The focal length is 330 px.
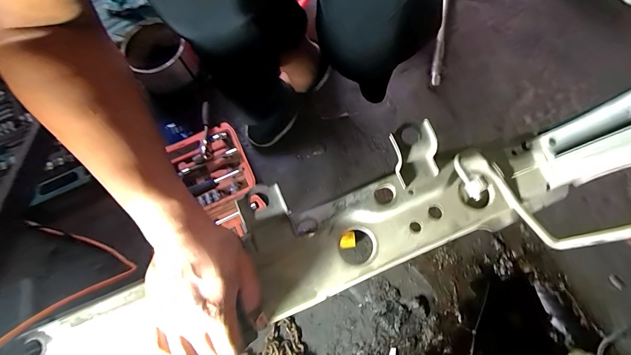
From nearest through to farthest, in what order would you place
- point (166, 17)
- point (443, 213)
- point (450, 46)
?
point (166, 17) < point (443, 213) < point (450, 46)

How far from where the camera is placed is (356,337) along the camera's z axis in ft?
2.105

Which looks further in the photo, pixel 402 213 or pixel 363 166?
pixel 363 166

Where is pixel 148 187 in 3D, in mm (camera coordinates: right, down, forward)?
(-164, 10, 320)

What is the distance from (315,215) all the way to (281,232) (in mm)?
43

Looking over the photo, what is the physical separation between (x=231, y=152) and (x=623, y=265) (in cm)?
85.2

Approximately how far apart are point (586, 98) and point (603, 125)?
0.626 m

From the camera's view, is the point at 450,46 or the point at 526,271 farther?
the point at 450,46

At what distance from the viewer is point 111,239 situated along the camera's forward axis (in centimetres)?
78.9

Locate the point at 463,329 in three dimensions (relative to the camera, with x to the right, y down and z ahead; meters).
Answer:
(0.293, 0.301, 0.646)

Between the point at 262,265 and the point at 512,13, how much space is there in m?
0.951

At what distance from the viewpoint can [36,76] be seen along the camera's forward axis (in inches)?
11.59

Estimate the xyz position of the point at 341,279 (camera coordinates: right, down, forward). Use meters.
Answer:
(0.030, 0.118, 0.378)

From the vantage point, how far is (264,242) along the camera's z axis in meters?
0.363

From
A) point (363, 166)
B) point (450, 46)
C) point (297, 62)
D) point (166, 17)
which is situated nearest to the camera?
point (166, 17)

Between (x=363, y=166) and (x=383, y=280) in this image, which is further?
(x=363, y=166)

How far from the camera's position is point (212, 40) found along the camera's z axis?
1.253ft

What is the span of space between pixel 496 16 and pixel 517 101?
260 millimetres

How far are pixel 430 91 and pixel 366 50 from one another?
43.6 cm

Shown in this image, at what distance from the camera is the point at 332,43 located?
18.16 inches

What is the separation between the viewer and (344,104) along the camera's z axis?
0.806 meters

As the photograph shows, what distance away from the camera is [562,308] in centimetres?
64.6

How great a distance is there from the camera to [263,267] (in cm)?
35.0
